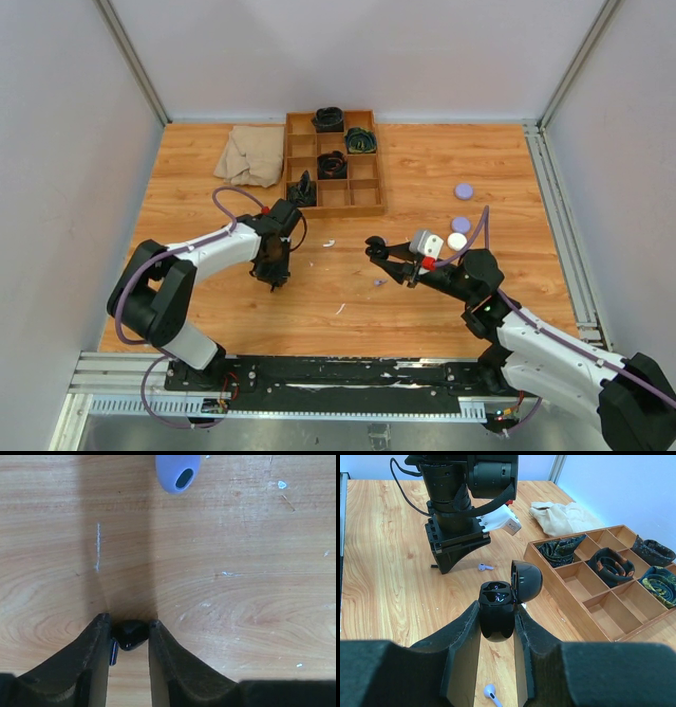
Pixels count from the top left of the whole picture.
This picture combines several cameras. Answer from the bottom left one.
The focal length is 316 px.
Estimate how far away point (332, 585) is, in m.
0.13
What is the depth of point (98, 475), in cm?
10.9
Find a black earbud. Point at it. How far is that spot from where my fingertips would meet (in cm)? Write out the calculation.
Where the fingertips would meet: pixel (128, 623), depth ~ 14.9 cm
Black earbud: pixel (130, 633), depth ~ 14.7 cm
Ahead = object depth - fingertip depth = 14.7 - 14.9 = -0.2 cm
Right of the fingertips ~ 0.1 cm
Down from the fingertips ~ 0.5 cm
Total distance = sqrt(ahead**2 + right**2 + down**2) = sqrt((-0.2)**2 + 0.1**2 + 0.5**2) = 0.5 cm
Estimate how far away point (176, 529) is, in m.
0.12
